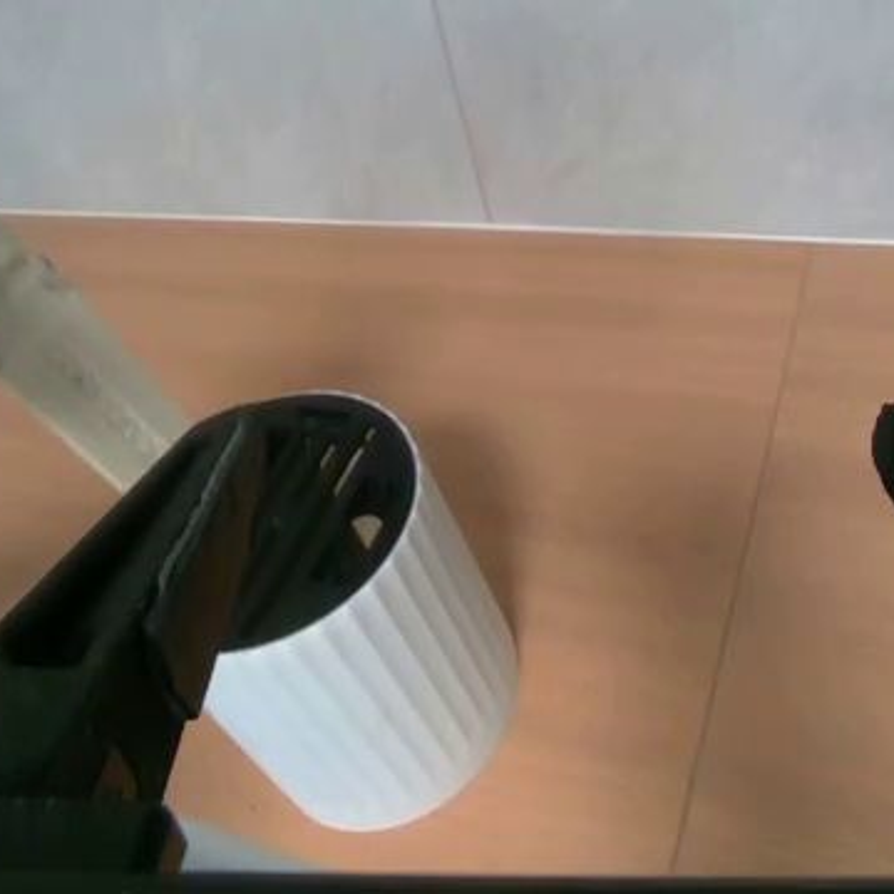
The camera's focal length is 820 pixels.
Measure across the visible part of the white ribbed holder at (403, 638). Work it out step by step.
Actual size ≈ 16.1 cm
Edge pixels: (289, 796), (468, 551)
Size in pixels = √((468 - 289)² + (796 - 551)²) = 303 px
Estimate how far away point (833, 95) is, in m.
0.649
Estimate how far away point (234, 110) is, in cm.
85.2
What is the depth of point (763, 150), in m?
0.701
